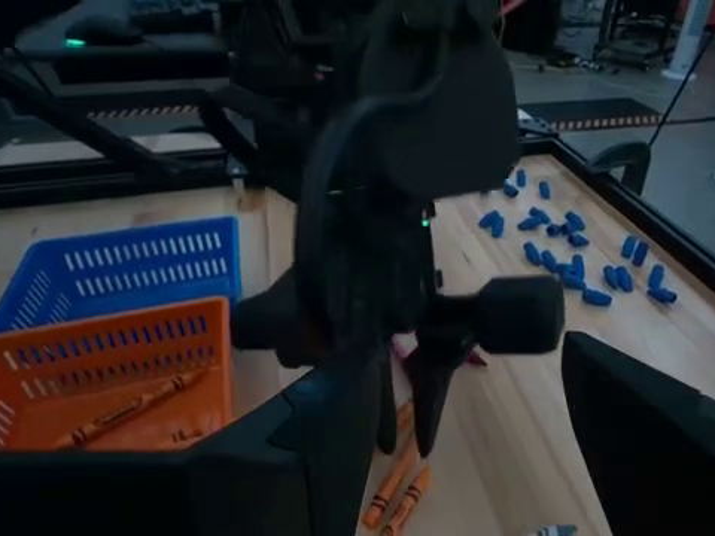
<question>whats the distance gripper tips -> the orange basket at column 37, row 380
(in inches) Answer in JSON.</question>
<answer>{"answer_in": 13.1}</answer>
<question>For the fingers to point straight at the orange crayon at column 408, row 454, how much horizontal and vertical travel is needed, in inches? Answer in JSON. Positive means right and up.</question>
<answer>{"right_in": -0.9, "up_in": -6.2}</answer>
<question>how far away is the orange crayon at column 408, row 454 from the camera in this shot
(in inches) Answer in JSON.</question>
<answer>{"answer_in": 11.8}</answer>
